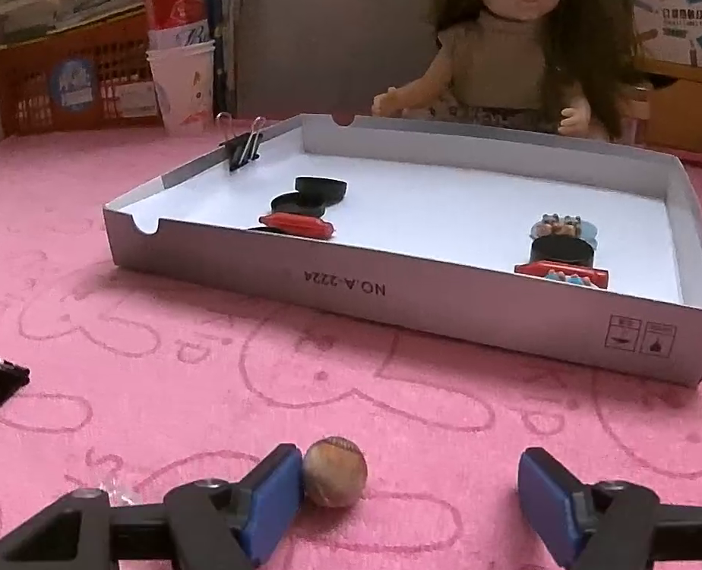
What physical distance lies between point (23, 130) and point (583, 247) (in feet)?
2.726

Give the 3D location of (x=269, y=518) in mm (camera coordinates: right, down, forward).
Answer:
(-18, 49, 111)

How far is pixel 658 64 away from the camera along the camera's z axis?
0.450 m

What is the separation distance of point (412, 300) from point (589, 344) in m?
0.073

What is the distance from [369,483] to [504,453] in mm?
46

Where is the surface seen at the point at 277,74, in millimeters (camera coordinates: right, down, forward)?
(-85, -235, 600)

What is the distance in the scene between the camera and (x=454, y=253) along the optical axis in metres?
0.299

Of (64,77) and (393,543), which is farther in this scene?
(64,77)

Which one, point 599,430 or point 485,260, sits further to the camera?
point 485,260

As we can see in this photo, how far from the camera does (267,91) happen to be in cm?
60.8

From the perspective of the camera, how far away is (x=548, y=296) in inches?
7.93

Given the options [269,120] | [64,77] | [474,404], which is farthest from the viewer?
[64,77]

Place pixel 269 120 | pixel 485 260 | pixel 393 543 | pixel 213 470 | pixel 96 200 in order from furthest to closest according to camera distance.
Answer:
pixel 269 120 > pixel 96 200 > pixel 485 260 > pixel 213 470 > pixel 393 543

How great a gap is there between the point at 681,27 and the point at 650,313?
40.8cm

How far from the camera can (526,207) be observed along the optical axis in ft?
1.156

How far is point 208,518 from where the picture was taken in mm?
84

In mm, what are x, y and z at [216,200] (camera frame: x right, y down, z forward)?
(-90, -57, 370)

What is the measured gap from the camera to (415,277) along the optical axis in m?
0.223

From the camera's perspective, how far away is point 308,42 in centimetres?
57.9

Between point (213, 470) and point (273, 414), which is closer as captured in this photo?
point (213, 470)

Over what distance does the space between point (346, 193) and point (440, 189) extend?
64mm

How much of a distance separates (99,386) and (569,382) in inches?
7.40

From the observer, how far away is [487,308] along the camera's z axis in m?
0.215
